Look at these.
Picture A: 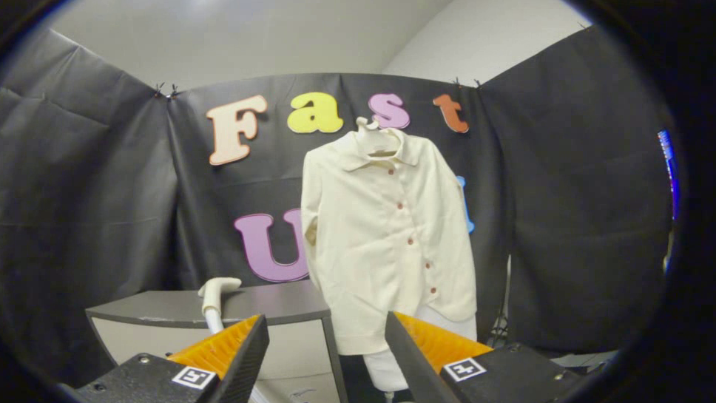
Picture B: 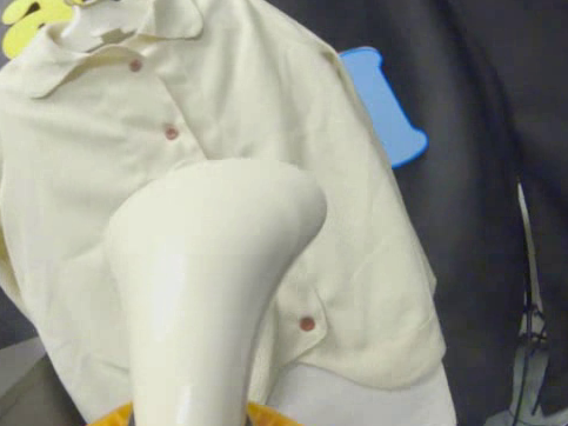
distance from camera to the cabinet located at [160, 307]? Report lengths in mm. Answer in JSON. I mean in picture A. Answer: {"value_mm": 310}
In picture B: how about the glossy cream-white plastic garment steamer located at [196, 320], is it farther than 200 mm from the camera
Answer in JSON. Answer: {"value": false}
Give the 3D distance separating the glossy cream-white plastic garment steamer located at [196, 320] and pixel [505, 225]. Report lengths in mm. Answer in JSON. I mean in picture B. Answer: {"value_mm": 971}
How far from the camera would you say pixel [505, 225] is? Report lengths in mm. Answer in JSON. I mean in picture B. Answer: {"value_mm": 873}
